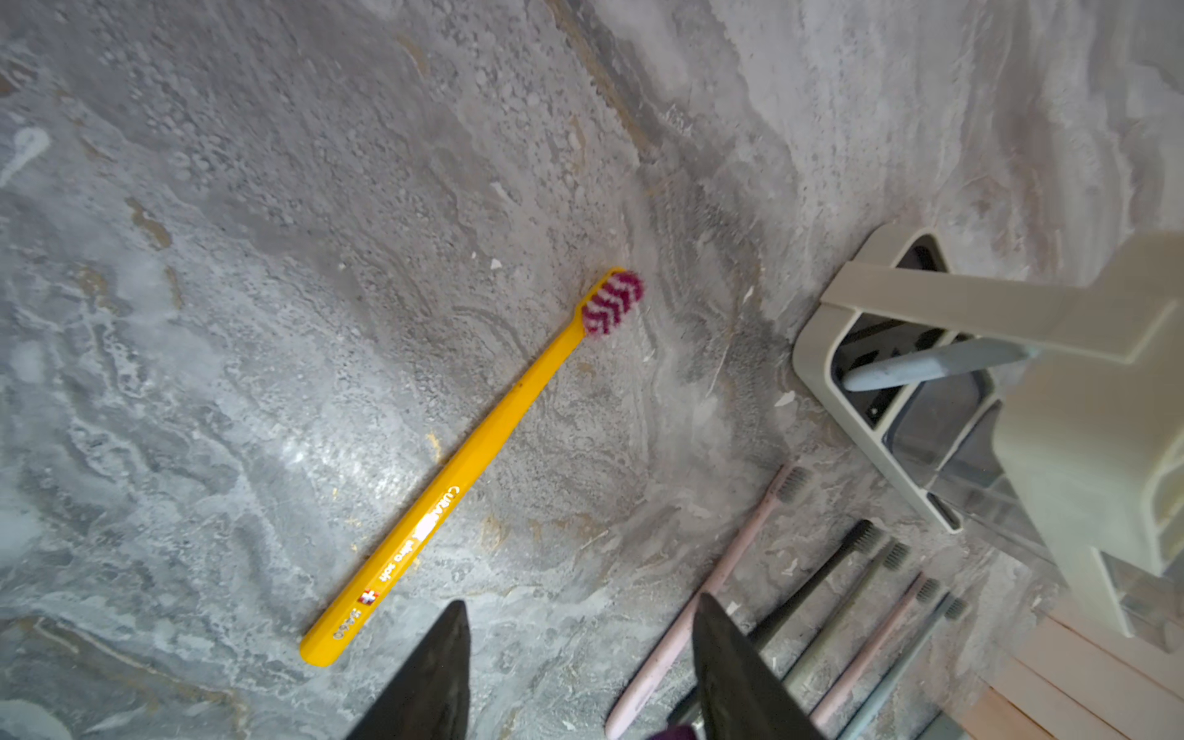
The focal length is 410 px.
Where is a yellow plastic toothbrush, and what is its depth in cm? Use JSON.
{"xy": [610, 299], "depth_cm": 14.1}
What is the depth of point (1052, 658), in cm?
53.0
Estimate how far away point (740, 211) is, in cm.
16.6
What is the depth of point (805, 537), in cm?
25.6
